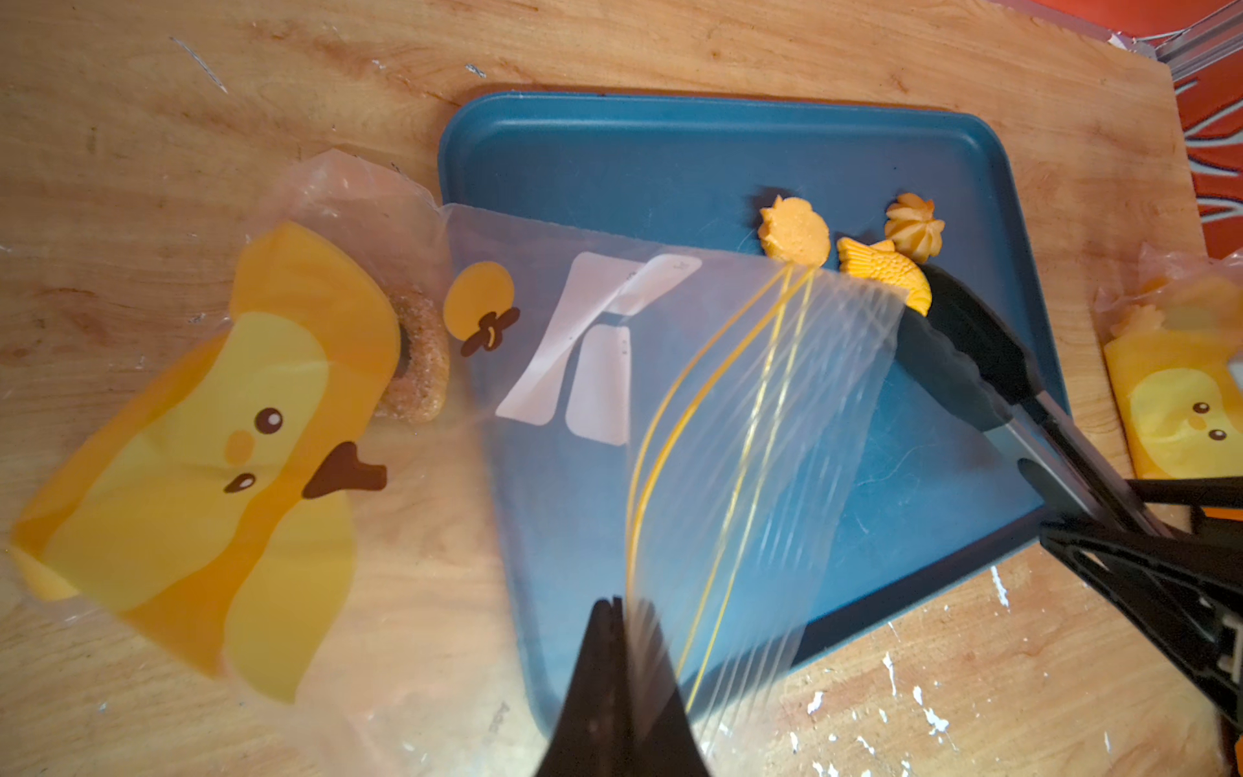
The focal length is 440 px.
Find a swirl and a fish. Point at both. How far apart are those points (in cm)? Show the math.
Swirl: pixel (915, 225), depth: about 26.7 cm
Fish: pixel (884, 272), depth: about 25.3 cm
Difference across the image: about 4.1 cm
Depth difference = 26.7 - 25.3 = 1.4 cm
Total distance = sqrt(difference across the image^2 + depth difference^2) = sqrt(4.1^2 + 1.4^2) = 4.3 cm
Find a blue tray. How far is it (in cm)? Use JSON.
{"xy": [672, 147], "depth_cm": 23.0}
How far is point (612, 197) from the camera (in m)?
0.215
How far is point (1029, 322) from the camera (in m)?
0.316
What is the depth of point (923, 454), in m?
0.265
